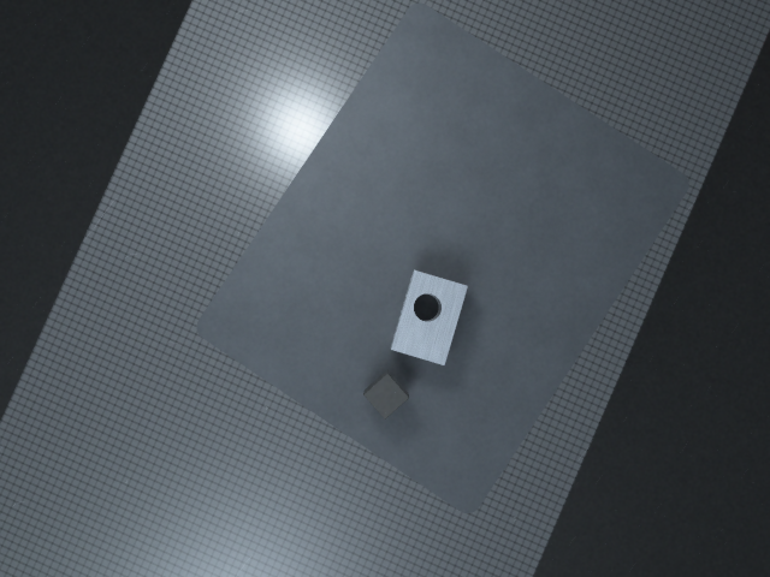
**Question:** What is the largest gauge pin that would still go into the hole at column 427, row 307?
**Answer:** ~3.4 centimeters

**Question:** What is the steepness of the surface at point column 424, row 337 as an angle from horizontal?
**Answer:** ~0°

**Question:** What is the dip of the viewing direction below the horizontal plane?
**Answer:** ~89°

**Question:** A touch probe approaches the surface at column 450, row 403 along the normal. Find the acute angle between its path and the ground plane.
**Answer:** ~90°

